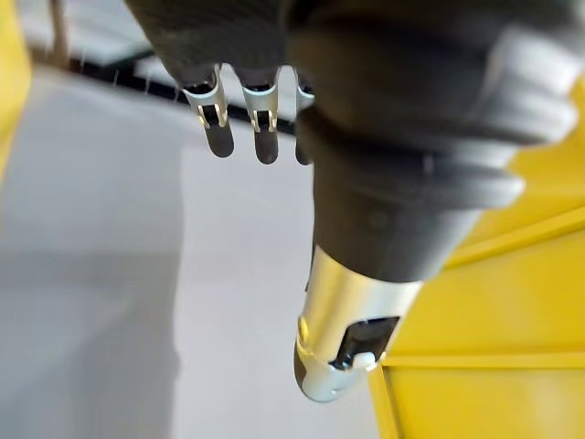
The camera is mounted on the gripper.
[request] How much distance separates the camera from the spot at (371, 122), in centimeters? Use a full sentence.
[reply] The distance from the camera to the spot at (371, 122) is 5.2 cm.
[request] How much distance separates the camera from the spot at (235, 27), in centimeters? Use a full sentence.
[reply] The distance from the camera to the spot at (235, 27) is 6.2 cm.
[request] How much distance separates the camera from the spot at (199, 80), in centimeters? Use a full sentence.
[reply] The distance from the camera to the spot at (199, 80) is 11.2 cm.
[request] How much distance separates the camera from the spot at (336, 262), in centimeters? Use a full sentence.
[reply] The distance from the camera to the spot at (336, 262) is 7.4 cm.
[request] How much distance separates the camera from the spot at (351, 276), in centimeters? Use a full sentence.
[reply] The distance from the camera to the spot at (351, 276) is 7.3 cm.
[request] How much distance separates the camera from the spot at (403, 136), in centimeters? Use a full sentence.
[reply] The distance from the camera to the spot at (403, 136) is 5.1 cm.
